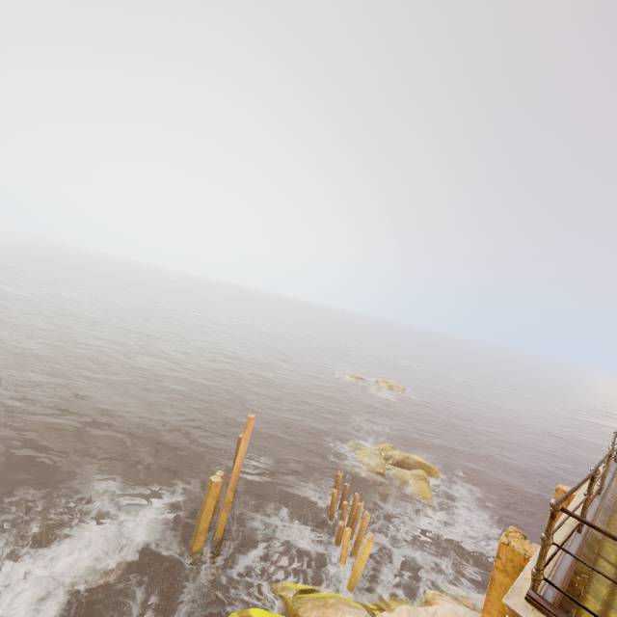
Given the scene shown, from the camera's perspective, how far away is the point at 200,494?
1622 cm

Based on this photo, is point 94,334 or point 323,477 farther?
point 94,334

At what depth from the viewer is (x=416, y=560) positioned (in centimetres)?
1516

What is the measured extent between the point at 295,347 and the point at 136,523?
182 ft

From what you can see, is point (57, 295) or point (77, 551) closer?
point (77, 551)

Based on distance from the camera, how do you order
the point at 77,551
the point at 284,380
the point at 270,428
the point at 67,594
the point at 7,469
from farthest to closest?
the point at 284,380 → the point at 270,428 → the point at 7,469 → the point at 77,551 → the point at 67,594

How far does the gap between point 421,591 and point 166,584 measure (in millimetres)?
10398

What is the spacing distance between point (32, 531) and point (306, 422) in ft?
65.6

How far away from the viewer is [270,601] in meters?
10.8

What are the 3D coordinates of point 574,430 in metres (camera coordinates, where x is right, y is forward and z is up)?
(44.37, 51.53, -20.37)

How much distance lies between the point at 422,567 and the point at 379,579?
275cm

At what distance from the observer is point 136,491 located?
1538cm

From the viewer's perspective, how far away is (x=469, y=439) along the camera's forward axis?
3491 centimetres

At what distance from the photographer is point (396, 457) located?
22922 mm

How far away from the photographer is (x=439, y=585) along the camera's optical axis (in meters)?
13.7

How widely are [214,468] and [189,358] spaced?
80.2 ft

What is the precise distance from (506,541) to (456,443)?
3265 cm

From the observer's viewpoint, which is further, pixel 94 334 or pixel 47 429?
pixel 94 334

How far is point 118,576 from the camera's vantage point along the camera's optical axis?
34.5 ft

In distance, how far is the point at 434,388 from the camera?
58688 mm

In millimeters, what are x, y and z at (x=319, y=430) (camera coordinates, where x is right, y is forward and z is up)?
(996, 27703, -10951)

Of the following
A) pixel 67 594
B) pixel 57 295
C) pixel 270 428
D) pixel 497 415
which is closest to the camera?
pixel 67 594

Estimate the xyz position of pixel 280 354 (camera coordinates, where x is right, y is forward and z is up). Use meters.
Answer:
(-5.27, 57.16, -8.48)
